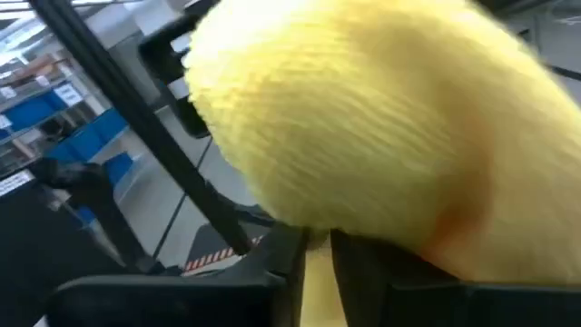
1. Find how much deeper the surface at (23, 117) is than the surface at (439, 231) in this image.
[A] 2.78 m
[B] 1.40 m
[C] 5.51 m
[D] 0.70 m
[A]
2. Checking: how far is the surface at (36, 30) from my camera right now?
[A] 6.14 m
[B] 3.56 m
[B]
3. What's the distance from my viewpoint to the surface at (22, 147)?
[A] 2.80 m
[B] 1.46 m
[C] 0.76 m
[A]
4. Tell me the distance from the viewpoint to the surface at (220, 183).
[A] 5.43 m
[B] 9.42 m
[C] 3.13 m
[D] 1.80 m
[C]
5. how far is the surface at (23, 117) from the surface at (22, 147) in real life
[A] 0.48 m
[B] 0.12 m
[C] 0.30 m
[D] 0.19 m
[C]
